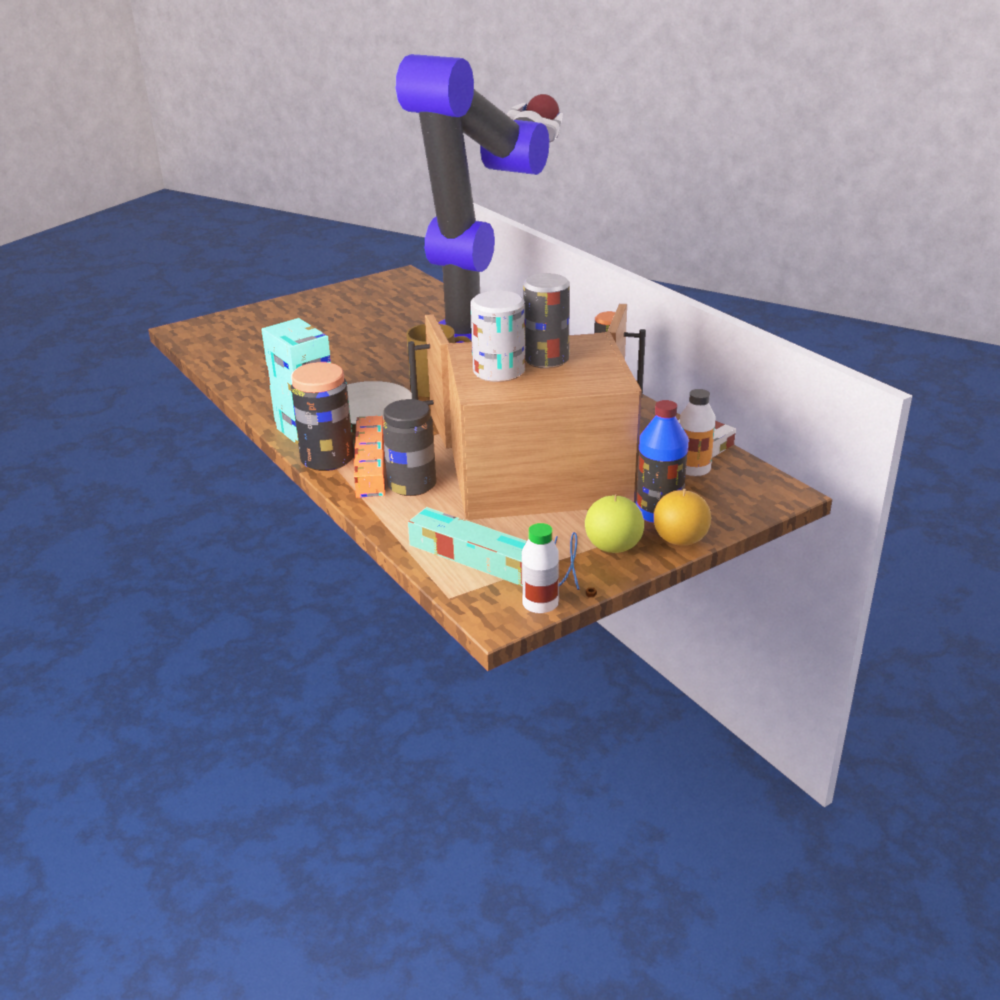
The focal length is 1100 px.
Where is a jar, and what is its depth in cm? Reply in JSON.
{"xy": [409, 447], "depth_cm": 159.7}
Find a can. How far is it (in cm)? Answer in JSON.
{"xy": [547, 320], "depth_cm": 154.4}
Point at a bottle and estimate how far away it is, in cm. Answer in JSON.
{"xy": [540, 569], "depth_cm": 136.7}
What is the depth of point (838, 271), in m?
3.916
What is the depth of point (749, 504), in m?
1.610
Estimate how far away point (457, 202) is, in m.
1.917
